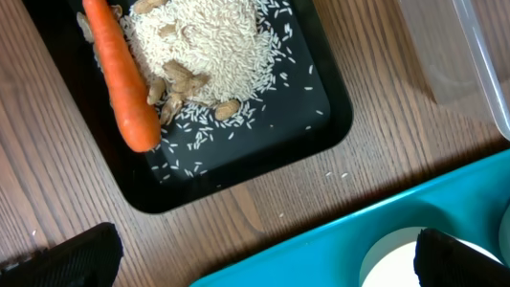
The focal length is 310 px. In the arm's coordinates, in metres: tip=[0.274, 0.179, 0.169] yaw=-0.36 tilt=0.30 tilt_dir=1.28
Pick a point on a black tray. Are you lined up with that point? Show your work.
Black tray: at (264, 148)
Spot straight below the gripper: (271, 138)
Gap right in the picture ≈ -0.006 m
Gap up in the picture ≈ -0.010 m
Picture right, in the arm's axes = (cos(yaw), sin(yaw)) = (cos(-0.36), sin(-0.36)) = (0.936, -0.352)
Picture up, in the arm's axes = (-sin(yaw), cos(yaw)) = (0.352, 0.936)
Move = gap right × picture right + gap up × picture up = -0.006 × (0.936, -0.352) + (-0.010) × (0.352, 0.936) = (-0.009, -0.007) m
Goal = tip + move = (0.274, 0.179) + (-0.009, -0.007) = (0.265, 0.172) m
Distance to move = √((-0.009)² + (-0.007)²) = 0.011 m
Lined up (within 0.02 m)? 0.011 < 0.02, so yes
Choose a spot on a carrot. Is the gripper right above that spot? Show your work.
Carrot: at (137, 119)
Spot straight below the gripper: (271, 138)
Gap right in the picture ≈ -0.103 m
Gap up in the picture ≈ 0.018 m
Picture right, in the arm's axes = (cos(yaw), sin(yaw)) = (cos(-0.36), sin(-0.36)) = (0.936, -0.352)
Picture up, in the arm's axes = (-sin(yaw), cos(yaw)) = (0.352, 0.936)
Move = gap right × picture right + gap up × picture up = -0.103 × (0.936, -0.352) + 0.018 × (0.352, 0.936) = (-0.090, 0.053) m
Goal = tip + move = (0.274, 0.179) + (-0.090, 0.053) = (0.184, 0.232) m
Distance to move = √((-0.090)² + 0.053²) = 0.104 m
Lined up (within 0.02 m)? 0.104 ≥ 0.02, so no
